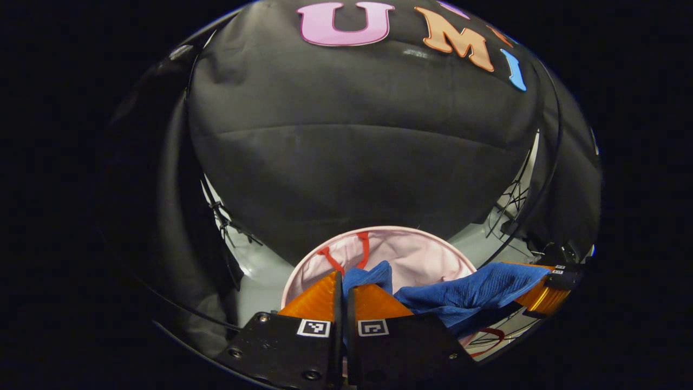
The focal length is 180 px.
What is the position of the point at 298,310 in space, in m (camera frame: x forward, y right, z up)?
(0.081, -0.028, -0.077)

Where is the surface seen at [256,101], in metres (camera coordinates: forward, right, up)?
(0.346, -0.235, 0.288)

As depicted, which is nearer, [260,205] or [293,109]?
[293,109]

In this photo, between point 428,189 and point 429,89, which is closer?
point 429,89

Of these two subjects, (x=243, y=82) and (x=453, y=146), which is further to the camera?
(x=453, y=146)

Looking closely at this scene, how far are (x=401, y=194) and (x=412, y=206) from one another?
80 mm

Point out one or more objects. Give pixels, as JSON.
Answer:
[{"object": "round pink laundry hamper", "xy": [417, 254]}, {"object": "blue knitted garment", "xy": [465, 295]}]

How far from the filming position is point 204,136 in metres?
0.350

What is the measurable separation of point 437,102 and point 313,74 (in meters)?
0.355

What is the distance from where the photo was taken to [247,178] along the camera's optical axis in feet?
1.509

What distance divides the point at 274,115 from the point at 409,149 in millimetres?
384

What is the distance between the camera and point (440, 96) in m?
0.361

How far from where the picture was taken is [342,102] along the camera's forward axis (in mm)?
381

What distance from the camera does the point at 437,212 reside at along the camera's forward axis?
0.596 meters

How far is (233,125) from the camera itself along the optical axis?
0.361 m

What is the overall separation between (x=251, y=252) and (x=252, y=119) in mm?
778

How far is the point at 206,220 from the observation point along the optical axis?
1.436 ft

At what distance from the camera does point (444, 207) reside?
1.915 ft
